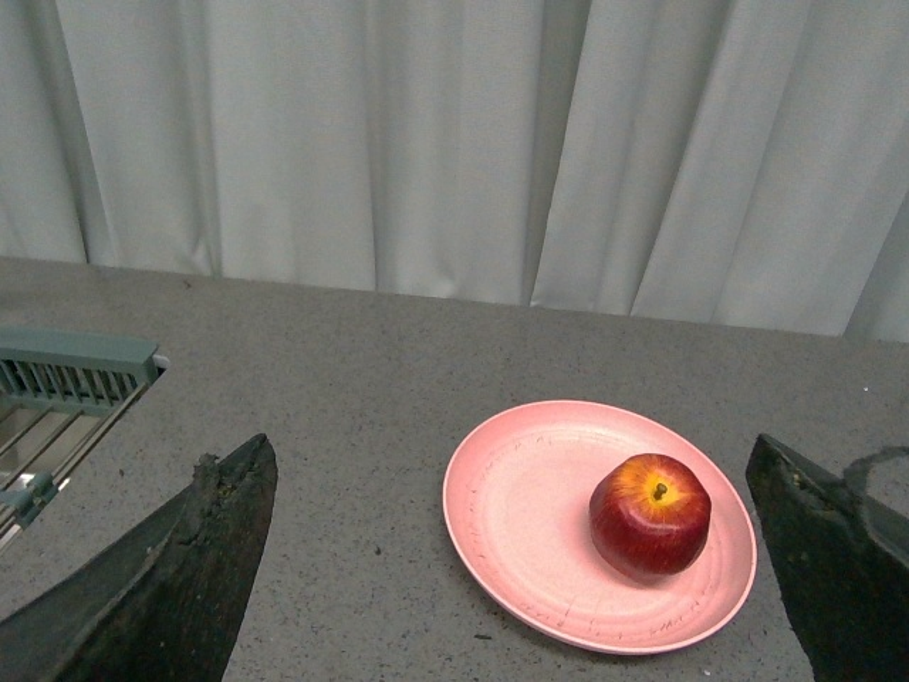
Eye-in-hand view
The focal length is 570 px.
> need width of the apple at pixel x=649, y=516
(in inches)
roughly 3.2 inches
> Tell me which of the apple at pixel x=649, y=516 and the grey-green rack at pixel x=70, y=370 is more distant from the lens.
the grey-green rack
